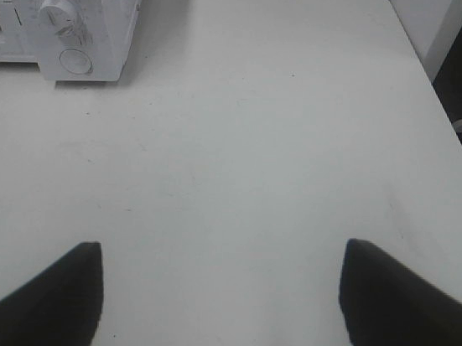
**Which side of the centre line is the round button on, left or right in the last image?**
left

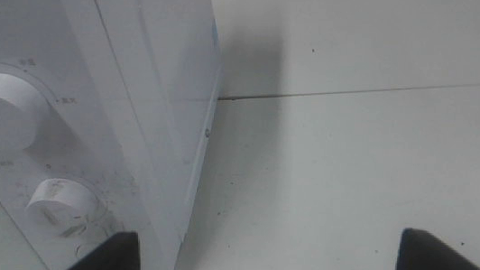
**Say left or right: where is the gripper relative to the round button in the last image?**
right

